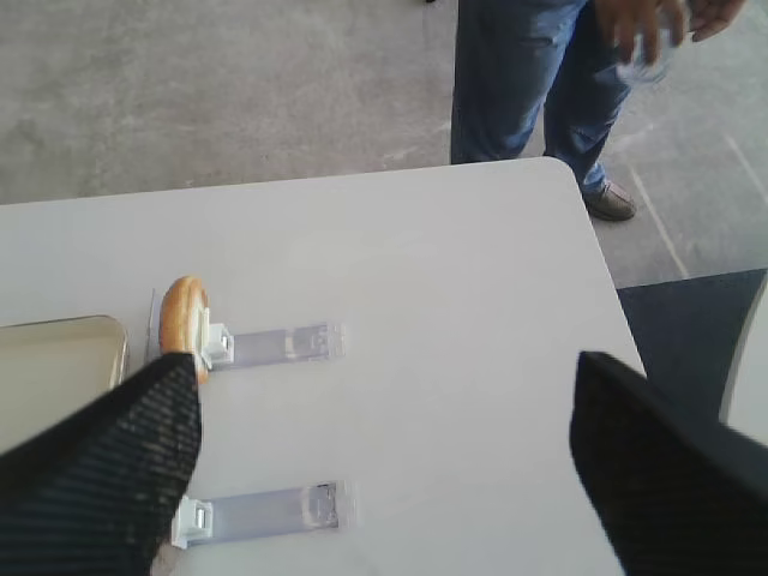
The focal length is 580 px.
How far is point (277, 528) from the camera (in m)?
0.477
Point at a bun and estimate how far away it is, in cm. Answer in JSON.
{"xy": [185, 303], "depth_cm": 48.1}
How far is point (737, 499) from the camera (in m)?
0.069
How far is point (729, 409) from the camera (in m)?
0.586
